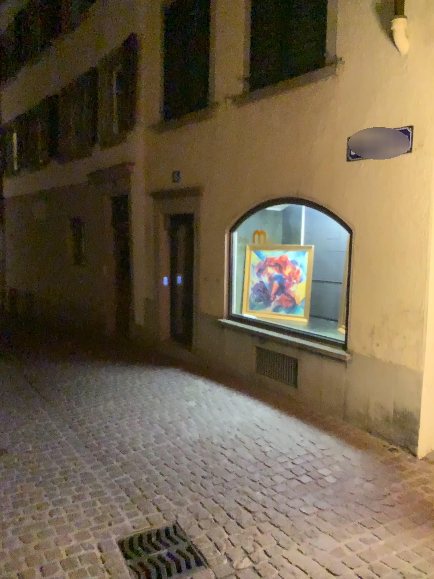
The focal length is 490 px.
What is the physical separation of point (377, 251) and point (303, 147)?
4.51ft

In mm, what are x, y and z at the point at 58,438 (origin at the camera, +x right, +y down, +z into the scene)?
(-1358, 1343, 4191)

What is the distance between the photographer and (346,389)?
4500mm

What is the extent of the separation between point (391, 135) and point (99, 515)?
3.56 m

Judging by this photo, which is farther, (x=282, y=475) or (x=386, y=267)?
(x=386, y=267)

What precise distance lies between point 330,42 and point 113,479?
13.8 feet

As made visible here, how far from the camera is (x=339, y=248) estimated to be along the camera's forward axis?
4.82 meters

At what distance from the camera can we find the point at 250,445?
403 cm

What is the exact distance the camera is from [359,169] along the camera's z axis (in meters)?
4.27

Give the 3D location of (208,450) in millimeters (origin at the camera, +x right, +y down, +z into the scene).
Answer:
(-66, 1359, 3955)

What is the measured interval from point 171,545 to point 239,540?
39cm

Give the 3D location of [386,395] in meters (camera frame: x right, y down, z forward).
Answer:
(1.45, 0.96, 4.12)

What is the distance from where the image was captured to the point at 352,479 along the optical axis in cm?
345

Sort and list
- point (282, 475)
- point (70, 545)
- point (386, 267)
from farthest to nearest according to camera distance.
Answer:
point (386, 267), point (282, 475), point (70, 545)

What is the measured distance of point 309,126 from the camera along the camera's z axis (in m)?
4.75

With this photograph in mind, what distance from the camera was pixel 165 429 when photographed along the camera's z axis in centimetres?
437

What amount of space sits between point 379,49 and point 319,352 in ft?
9.08

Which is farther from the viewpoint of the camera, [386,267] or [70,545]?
[386,267]

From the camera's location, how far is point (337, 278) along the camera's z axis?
15.9 feet

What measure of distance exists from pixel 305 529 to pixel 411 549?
1.91 ft

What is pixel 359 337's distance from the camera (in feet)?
14.4

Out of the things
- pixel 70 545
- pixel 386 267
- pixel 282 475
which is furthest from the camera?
pixel 386 267
